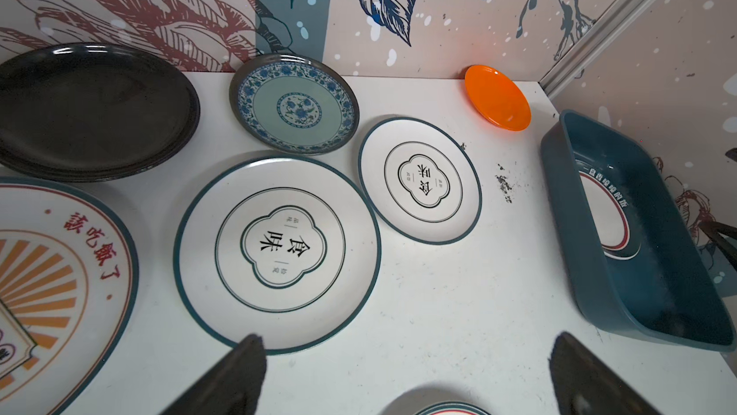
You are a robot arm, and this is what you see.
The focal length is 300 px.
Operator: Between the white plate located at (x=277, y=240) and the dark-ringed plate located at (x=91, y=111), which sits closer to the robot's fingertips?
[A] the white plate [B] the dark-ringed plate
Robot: [A]
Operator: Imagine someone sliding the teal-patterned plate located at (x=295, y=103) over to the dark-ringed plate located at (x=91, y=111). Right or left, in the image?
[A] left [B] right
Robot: [A]
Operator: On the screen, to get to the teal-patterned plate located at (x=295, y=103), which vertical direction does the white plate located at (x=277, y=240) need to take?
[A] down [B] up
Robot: [B]
